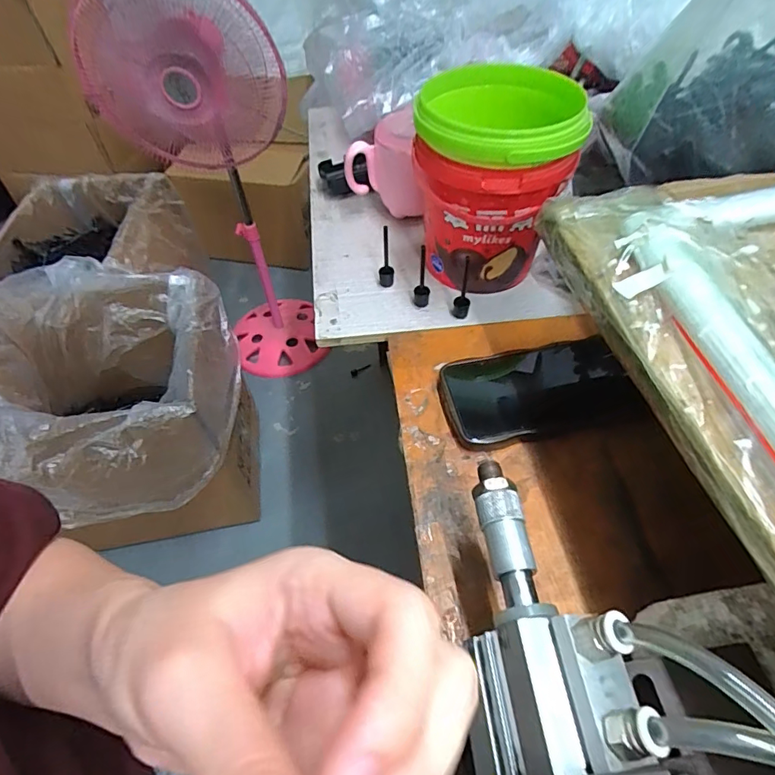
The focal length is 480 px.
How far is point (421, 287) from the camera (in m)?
0.425
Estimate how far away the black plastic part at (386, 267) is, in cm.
44.7
